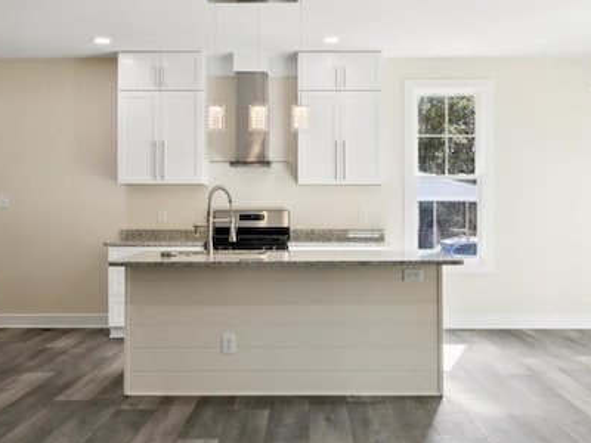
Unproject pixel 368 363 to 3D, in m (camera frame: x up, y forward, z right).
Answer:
(-0.92, 4.02, 0.47)

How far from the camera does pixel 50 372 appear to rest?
4.58m

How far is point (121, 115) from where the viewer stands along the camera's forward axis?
6013 mm

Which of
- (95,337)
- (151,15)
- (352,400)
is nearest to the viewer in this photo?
(352,400)

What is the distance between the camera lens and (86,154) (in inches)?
250

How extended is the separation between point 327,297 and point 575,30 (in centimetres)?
325

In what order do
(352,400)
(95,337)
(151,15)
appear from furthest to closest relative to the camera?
(95,337)
(151,15)
(352,400)

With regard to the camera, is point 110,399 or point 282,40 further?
point 282,40

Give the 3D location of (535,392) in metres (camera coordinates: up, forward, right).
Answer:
(-1.11, 4.07, 1.57)

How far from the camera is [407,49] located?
590cm

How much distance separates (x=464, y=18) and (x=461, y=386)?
2.80 metres

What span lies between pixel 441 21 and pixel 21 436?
4131 millimetres

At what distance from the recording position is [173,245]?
5.94 metres

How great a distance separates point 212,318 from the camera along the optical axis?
403 centimetres

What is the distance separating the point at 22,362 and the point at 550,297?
4921mm

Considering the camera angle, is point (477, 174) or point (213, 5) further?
point (477, 174)

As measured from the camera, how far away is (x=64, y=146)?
6.33 meters

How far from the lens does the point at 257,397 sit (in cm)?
397

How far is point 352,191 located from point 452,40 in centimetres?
175

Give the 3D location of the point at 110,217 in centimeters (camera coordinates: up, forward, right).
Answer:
(4, 635, -189)

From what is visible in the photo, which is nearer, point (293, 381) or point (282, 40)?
point (293, 381)

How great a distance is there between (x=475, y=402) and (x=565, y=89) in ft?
12.4

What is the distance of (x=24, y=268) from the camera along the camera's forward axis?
20.7 feet
